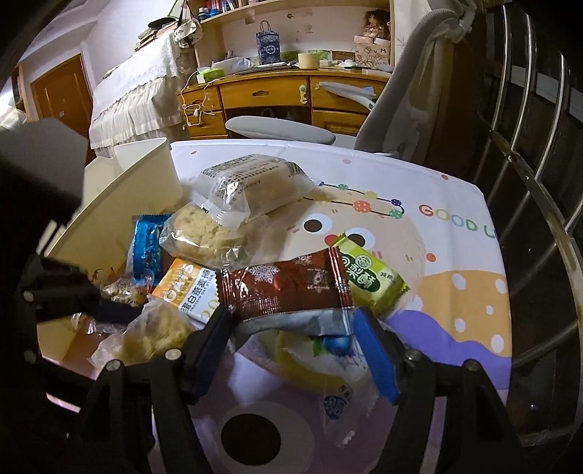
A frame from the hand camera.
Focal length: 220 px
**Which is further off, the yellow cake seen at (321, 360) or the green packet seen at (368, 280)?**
The green packet.

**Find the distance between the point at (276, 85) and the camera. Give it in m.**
0.801 meters.

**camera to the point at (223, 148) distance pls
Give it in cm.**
36.6 centimeters.

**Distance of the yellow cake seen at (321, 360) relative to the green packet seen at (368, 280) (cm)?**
7.5 centimeters.

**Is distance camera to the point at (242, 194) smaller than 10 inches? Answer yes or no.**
Yes.

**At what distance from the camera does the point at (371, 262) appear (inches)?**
6.5 inches.

